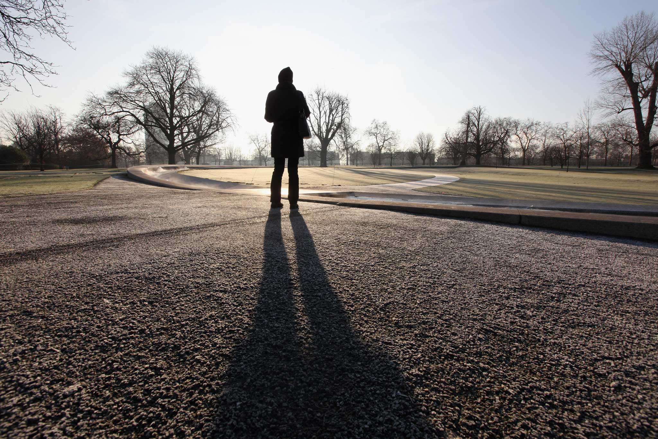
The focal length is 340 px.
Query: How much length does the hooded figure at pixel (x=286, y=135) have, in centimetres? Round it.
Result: 168
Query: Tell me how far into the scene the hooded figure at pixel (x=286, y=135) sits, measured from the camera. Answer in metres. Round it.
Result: 4.13
